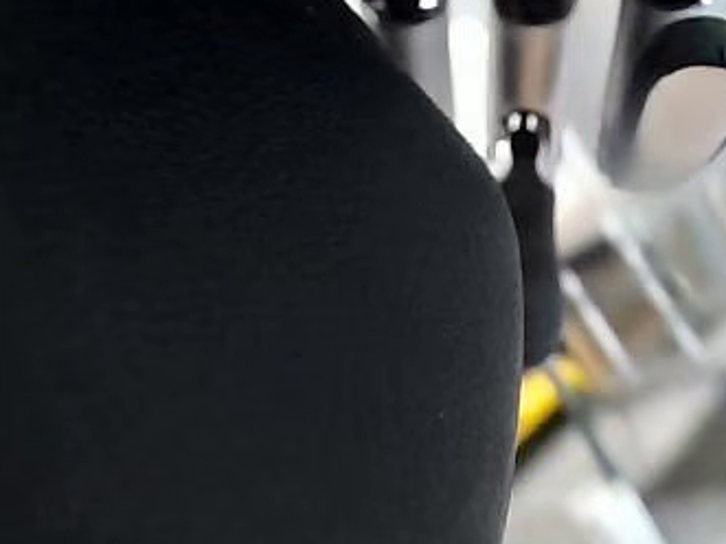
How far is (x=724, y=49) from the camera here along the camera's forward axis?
9.2 cm

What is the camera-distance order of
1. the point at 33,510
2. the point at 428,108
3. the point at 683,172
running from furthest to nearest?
the point at 683,172
the point at 428,108
the point at 33,510

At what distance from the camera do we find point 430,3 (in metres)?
0.113

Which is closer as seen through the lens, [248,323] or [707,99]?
[248,323]

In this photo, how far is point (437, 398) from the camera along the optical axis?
0.072 metres

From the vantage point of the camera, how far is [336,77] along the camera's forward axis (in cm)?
6.6

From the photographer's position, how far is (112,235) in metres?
0.054

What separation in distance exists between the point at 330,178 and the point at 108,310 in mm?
23

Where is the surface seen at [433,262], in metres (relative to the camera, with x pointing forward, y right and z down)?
(0.070, 0.008, -0.001)

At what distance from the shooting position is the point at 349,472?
0.064 m

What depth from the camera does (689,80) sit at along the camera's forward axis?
0.310ft

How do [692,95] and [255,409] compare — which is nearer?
[255,409]

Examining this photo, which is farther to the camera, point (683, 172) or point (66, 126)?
point (683, 172)

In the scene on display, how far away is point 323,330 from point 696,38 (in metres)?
0.074

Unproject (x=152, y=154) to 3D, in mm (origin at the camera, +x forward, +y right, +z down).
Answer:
(56, -17, -10)

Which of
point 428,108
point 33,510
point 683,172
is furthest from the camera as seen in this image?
point 683,172

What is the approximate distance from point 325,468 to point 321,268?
0.018 meters

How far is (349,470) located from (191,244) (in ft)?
0.084

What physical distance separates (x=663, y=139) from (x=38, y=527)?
0.101 metres

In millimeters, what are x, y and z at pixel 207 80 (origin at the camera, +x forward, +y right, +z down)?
(60, -14, -18)

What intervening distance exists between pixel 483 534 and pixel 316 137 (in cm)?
5.0

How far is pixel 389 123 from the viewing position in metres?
0.067

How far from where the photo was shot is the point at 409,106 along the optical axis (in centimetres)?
6.9
